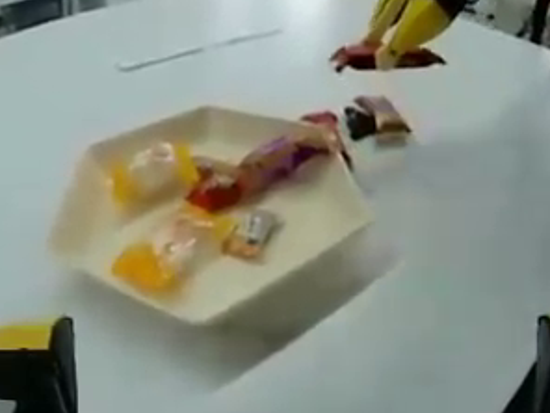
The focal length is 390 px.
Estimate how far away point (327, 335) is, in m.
0.198
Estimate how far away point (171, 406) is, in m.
0.156
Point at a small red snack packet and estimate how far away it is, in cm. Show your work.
Position in the image: (391, 127)
Edges: (371, 97), (398, 142)
Span in the image = √((398 − 371)² + (142 − 97)²) = 52 px
Real span ≈ 5.3 cm
Depth = focal length × real span ÷ span in the image = 390 × 5.3 ÷ 52 = 39.8 cm
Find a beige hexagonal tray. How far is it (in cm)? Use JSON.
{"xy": [320, 207], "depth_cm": 27.8}
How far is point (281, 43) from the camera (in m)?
0.626
